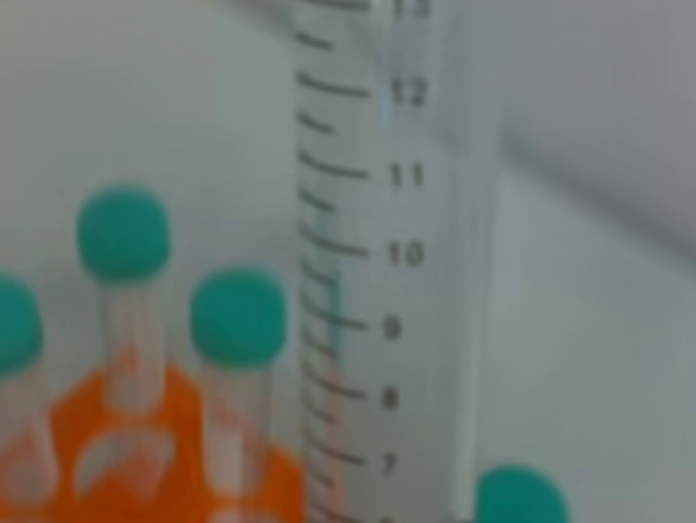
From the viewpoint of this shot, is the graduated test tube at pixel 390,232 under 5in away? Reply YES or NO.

YES

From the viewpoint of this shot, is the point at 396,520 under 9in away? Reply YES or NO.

YES

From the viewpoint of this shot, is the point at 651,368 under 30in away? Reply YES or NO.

YES

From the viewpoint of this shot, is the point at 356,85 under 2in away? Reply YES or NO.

NO

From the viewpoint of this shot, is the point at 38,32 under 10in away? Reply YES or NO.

NO

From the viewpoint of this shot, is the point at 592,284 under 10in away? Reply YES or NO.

NO

